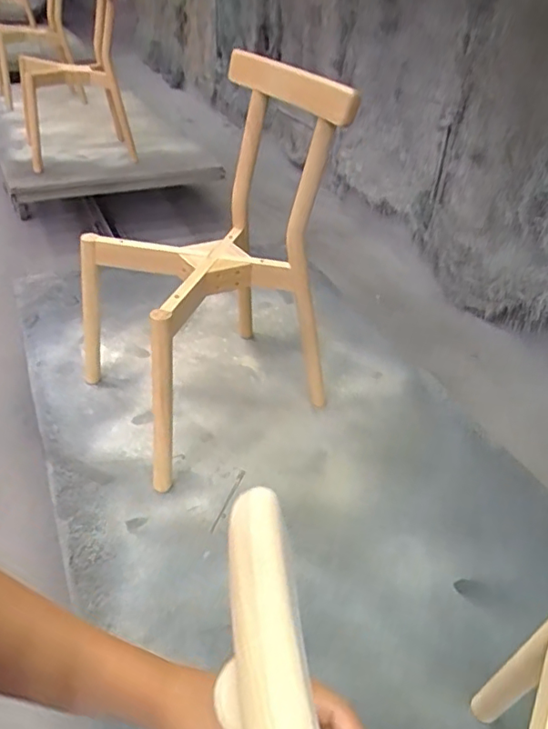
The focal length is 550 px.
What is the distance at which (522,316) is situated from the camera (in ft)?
7.758

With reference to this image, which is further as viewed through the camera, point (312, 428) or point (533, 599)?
point (312, 428)

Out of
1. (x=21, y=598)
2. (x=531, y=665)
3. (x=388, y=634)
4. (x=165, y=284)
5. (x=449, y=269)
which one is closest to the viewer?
(x=21, y=598)

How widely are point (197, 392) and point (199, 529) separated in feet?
1.424

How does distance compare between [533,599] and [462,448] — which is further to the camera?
[462,448]

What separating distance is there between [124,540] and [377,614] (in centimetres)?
50.1

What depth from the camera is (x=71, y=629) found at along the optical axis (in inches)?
14.66

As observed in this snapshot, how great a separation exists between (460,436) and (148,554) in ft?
2.816

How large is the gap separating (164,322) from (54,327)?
27.68 inches

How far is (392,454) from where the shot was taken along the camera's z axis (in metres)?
1.399

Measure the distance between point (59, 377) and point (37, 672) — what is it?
3.880ft

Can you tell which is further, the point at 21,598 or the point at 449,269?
the point at 449,269

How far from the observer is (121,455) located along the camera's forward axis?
125.7 cm

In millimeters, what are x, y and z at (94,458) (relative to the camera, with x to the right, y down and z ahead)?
(-409, 214, 1260)

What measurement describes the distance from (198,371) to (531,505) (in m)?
0.900

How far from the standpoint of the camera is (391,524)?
3.812 ft

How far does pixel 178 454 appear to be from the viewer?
129.7 centimetres

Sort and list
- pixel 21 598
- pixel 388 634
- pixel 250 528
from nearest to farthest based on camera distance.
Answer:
pixel 250 528, pixel 21 598, pixel 388 634

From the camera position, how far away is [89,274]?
1.247 metres

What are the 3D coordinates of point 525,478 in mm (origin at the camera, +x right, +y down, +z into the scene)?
(627, 285, 1380)

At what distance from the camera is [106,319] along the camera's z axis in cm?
159.1

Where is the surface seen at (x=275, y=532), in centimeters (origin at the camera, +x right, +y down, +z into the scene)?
(0.1, 8.2, 27.0)

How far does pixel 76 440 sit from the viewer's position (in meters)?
1.301
